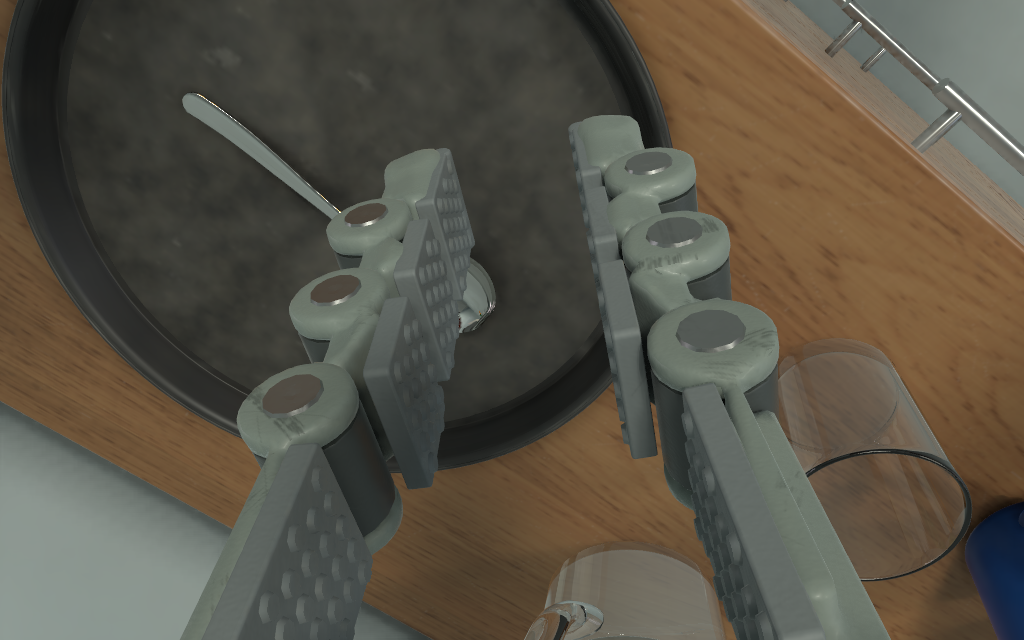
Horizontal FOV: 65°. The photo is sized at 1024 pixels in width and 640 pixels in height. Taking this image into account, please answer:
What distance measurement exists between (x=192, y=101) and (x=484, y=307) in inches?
6.66

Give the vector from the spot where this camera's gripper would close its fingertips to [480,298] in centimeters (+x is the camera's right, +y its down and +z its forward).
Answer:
(-1.7, 0.6, 26.0)

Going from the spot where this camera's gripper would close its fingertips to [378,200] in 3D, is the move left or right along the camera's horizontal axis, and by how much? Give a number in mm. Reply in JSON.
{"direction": "left", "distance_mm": 25}

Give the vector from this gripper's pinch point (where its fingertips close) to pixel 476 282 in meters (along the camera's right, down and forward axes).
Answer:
(-0.019, -0.002, 0.257)

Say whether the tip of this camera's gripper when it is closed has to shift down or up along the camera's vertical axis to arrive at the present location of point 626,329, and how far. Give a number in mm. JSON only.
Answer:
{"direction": "down", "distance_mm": 18}

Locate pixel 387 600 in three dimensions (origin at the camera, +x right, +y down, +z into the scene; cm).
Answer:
(-8.8, 19.8, 56.4)

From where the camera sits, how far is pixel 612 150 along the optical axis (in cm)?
14.0

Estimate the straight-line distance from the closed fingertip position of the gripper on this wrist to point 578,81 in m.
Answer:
0.22

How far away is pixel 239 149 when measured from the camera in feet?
1.27

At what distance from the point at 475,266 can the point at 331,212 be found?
7.4 centimetres

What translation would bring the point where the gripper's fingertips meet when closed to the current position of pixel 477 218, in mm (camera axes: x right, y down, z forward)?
(-18, -33, 243)

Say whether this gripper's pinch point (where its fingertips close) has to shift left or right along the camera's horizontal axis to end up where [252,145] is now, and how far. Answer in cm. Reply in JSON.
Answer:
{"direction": "left", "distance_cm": 12.5}

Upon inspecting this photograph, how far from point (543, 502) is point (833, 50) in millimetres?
475

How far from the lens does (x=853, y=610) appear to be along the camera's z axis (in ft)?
0.22

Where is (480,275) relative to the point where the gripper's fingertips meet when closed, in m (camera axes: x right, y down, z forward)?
(-0.017, -0.005, 0.252)

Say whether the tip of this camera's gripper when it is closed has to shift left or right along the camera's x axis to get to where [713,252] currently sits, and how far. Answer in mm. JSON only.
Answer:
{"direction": "right", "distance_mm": 26}

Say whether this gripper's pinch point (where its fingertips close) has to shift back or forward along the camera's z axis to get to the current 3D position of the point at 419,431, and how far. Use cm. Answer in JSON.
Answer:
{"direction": "back", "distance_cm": 3.8}

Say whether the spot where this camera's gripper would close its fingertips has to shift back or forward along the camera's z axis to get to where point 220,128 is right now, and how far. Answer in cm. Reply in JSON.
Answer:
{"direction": "forward", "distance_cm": 23.2}

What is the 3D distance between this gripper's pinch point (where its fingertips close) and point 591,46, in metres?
0.22

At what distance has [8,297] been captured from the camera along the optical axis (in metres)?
0.46
